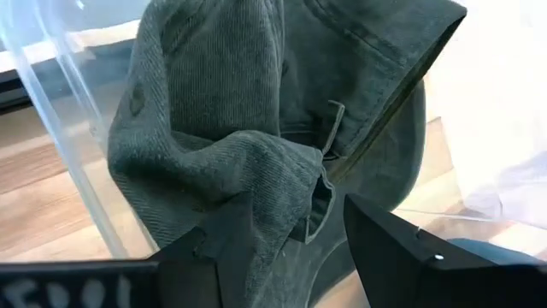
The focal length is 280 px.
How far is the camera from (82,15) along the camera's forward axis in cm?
20.8

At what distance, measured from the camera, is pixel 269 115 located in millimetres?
132

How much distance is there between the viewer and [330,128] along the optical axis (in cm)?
17.2

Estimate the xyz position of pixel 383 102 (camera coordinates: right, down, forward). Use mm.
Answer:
(59, -30, 151)

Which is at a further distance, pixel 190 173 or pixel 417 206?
pixel 417 206

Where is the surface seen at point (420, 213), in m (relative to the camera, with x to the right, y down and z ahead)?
(0.146, 0.057, 0.278)

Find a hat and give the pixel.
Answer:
[282,128]

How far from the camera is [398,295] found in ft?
0.227

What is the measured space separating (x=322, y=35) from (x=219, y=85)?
0.266ft

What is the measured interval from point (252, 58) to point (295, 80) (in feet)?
0.191

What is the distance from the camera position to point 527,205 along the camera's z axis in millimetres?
310

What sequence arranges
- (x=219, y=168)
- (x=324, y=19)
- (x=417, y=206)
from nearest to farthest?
(x=219, y=168) < (x=324, y=19) < (x=417, y=206)

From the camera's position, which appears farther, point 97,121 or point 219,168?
point 97,121

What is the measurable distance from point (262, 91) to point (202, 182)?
54 mm

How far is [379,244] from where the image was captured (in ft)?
0.254

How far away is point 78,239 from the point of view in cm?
21.0

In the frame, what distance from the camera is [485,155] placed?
0.297 m

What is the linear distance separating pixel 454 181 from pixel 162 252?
310 millimetres
